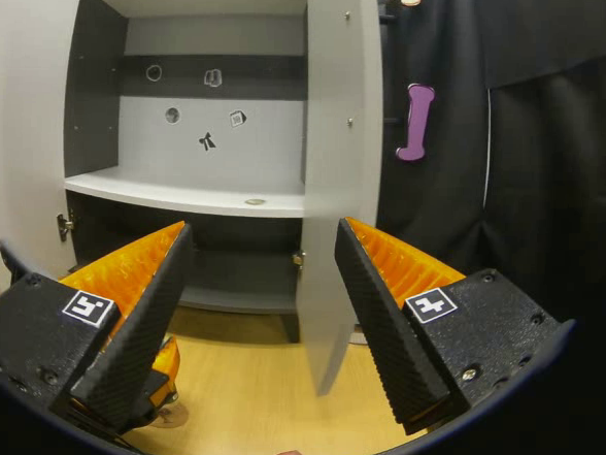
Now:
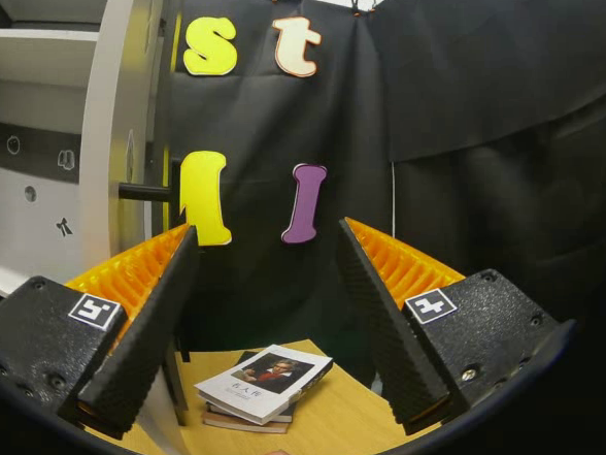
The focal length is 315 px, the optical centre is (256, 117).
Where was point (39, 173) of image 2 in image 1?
[183, 95]
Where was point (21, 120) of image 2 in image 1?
[160, 50]
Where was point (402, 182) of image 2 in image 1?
[496, 106]
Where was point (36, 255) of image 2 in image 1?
[181, 168]
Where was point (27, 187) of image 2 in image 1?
[169, 109]
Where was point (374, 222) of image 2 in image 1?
[474, 144]
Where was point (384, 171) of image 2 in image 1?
[483, 96]
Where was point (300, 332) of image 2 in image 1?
hidden
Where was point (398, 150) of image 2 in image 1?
[493, 76]
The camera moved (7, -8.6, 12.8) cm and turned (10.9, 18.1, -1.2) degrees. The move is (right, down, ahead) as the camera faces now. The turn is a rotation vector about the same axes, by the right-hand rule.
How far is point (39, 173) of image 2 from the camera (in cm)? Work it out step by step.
In image 1: (183, 95)
Lens distortion: too large to triangulate
Depth ≈ 57.2 cm
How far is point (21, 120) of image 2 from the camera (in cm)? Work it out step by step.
In image 1: (160, 50)
Lens distortion: too large to triangulate
Depth ≈ 57.4 cm
